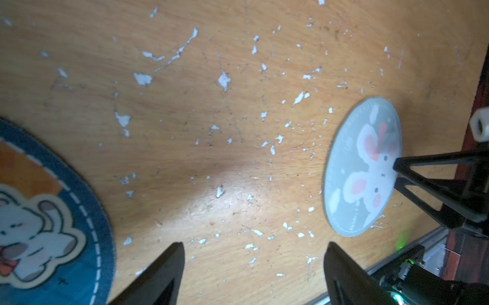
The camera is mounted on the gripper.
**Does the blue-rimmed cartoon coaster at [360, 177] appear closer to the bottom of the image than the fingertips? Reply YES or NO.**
NO

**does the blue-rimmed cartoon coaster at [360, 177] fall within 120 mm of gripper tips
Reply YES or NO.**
NO

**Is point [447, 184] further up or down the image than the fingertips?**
up

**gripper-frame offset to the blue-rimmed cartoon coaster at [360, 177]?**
right by 149 mm / down by 40 mm / forward by 123 mm

